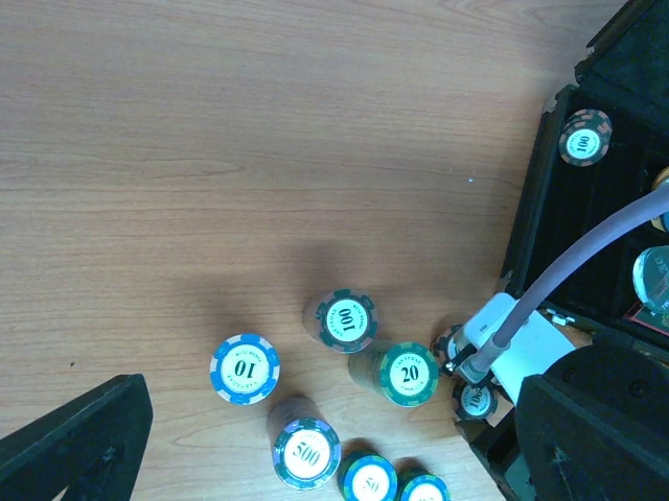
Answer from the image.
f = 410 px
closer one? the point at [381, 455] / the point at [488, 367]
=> The point at [488, 367]
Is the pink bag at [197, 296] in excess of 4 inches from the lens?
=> No pink bag in view, so I can't say.
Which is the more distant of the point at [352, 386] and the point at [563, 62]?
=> The point at [563, 62]
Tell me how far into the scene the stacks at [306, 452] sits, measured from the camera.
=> 9.2 inches
